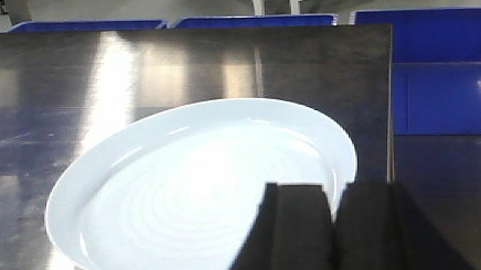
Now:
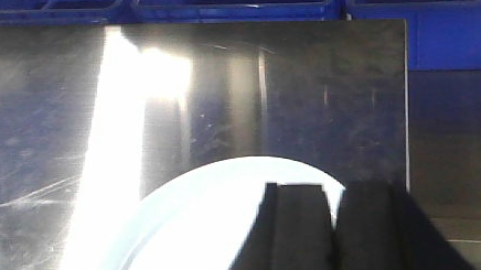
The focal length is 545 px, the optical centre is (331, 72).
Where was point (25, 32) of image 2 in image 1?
[28, 35]
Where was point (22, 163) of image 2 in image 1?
[9, 116]
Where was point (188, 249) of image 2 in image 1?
[166, 172]
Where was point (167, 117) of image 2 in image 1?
[156, 86]
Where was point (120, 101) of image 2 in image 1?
[112, 76]
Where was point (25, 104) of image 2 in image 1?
[19, 79]
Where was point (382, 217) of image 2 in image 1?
on the gripper
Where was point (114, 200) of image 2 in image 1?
[96, 139]
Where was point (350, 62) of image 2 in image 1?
[337, 49]
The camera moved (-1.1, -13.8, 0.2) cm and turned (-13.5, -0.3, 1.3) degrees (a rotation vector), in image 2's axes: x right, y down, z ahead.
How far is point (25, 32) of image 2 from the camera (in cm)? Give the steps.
Match in image 1: (28, 35)
Lens distortion: small
Corrected for the turn = (28, 35) rotated by (13.5, 0.3, -1.3) degrees = (16, -91)
Parallax in y = -91 − 32 = -123 px
Pixels from centre = -91 − 72 = -163 px
Depth = (focal length × move down − pixels from centre × move ahead) ÷ parallax = (545 × (-13.8) − (-163) × 0.2) ÷ (-123) = (-7521 − (-32.6)) ÷ (-123) = -7488.4 ÷ (-123) = 60.9 cm
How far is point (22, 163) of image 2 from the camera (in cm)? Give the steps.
Match in image 1: (9, 116)
Lens distortion: small
Corrected for the turn = (9, 116) rotated by (13.5, 0.3, -1.3) degrees = (10, -6)
Parallax in y = -6 − 163 = -169 px
Pixels from centre = -6 − 72 = -78 px
Depth = (focal length × move down − pixels from centre × move ahead) ÷ parallax = (545 × (-13.8) − (-78) × 0.2) ÷ (-169) = (-7521 − (-15.6)) ÷ (-169) = -7505.4 ÷ (-169) = 44.4 cm
